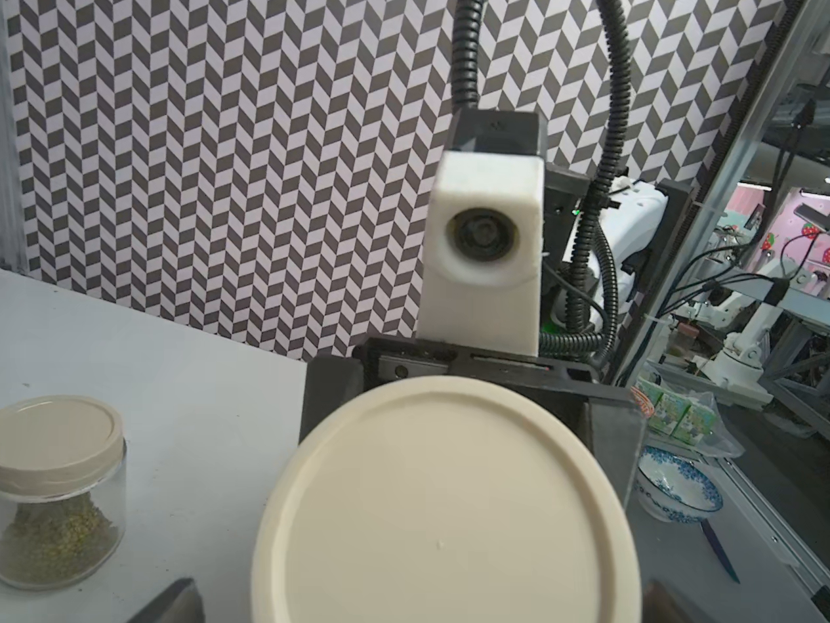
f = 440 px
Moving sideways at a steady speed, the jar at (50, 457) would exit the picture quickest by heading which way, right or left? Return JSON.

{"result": "left"}

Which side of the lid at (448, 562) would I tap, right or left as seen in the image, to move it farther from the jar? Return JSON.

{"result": "left"}

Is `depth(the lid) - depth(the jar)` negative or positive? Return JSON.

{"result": "negative"}

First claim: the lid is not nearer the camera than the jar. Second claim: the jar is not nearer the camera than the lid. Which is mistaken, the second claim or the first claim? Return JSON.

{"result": "the first claim"}

